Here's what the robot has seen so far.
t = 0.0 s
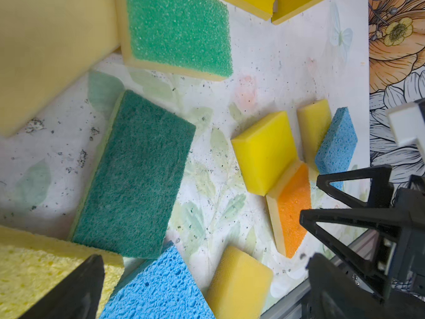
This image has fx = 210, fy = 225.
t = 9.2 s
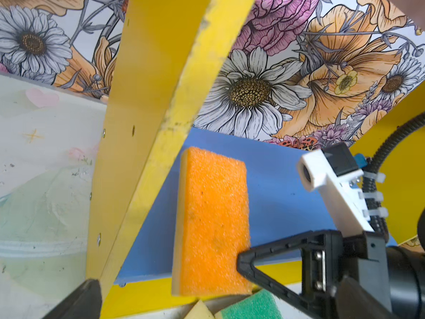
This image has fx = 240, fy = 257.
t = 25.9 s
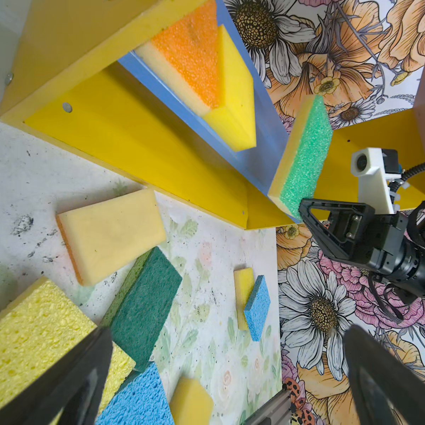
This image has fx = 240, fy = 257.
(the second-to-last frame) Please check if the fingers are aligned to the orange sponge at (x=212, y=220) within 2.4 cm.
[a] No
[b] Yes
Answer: a
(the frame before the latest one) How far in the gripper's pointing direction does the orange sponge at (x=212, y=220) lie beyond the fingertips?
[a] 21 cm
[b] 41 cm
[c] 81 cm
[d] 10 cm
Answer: d
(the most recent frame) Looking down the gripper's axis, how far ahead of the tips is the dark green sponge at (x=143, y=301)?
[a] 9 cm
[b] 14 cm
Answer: b
